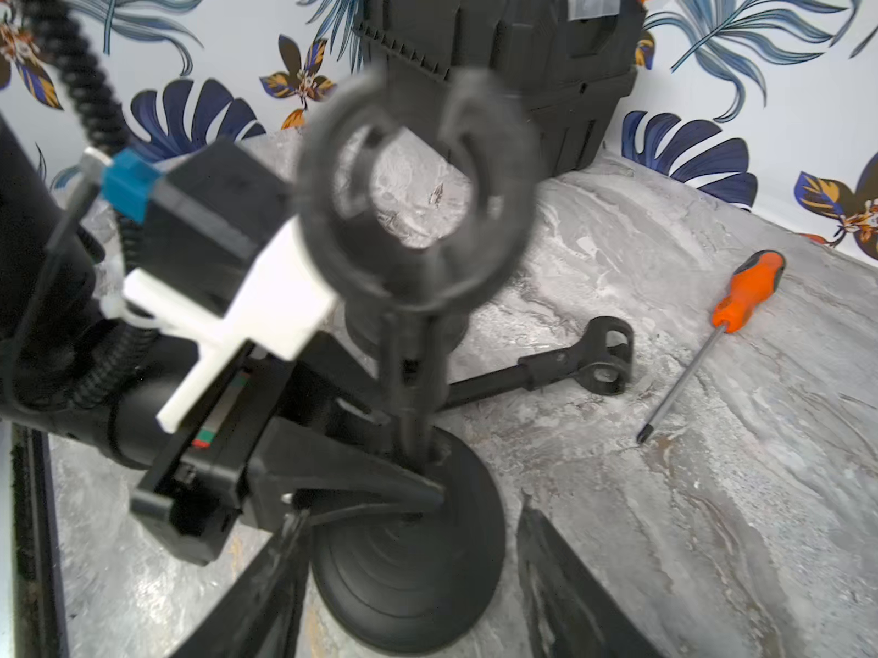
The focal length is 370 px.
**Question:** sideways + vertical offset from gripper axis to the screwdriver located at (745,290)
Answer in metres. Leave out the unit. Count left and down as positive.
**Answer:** [-0.295, 0.037]

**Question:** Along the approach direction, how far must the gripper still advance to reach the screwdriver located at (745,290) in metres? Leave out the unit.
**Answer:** 0.251

